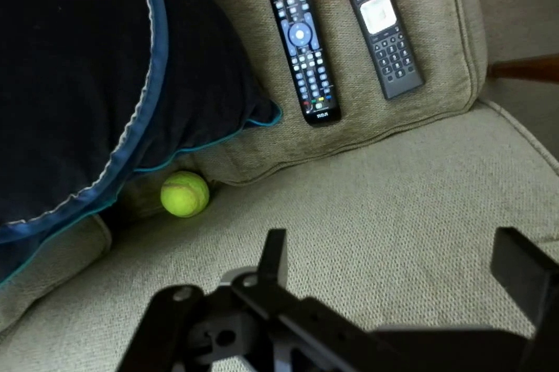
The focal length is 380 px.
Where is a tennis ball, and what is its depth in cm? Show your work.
Location: (185, 193)
Edge pixels: (160, 194), (208, 194)
Span in pixels = 208 − 160 = 48 px
Actual span ≈ 6.3 cm
Depth = focal length × actual span / span in pixels = 380 × 6.3 / 48 = 49.9 cm
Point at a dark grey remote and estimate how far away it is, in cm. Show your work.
Location: (378, 17)
Edge pixels: (369, 49), (407, 36)
Span in pixels = √((407 − 369)² + (49 − 36)²) = 40 px
Actual span ≈ 4.5 cm
Depth = focal length × actual span / span in pixels = 380 × 4.5 / 40 = 42.8 cm
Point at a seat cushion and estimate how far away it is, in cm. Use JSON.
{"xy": [390, 210], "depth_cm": 37.2}
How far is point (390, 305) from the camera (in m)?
0.316
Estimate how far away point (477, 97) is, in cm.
52.8
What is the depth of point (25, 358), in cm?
38.5
